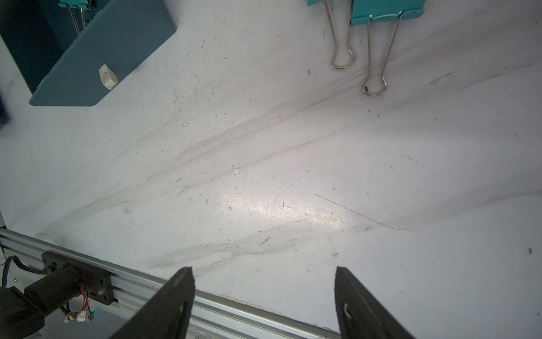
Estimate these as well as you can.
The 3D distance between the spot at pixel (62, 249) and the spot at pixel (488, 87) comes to 685 mm.
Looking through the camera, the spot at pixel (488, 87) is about 148 mm away.
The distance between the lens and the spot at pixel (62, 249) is 398 mm.
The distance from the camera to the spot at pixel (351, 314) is 80 mm.
